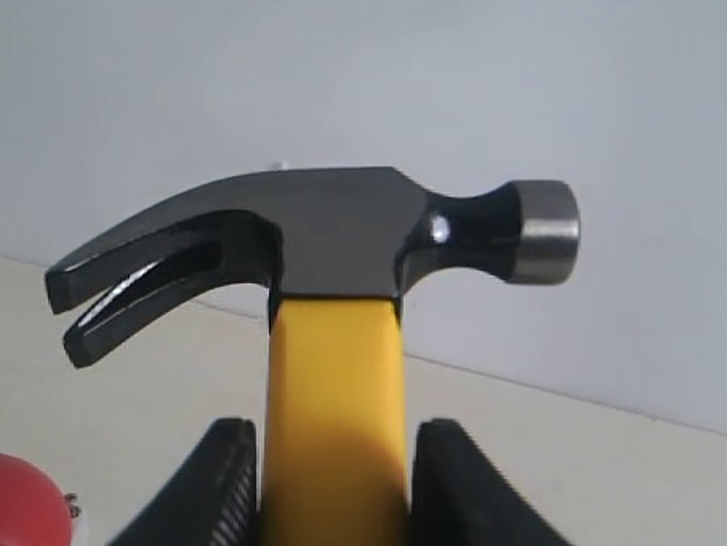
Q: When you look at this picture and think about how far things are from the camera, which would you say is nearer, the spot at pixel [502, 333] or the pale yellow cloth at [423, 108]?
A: No pale yellow cloth in view.
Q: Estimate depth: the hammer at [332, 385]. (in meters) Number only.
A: 0.10
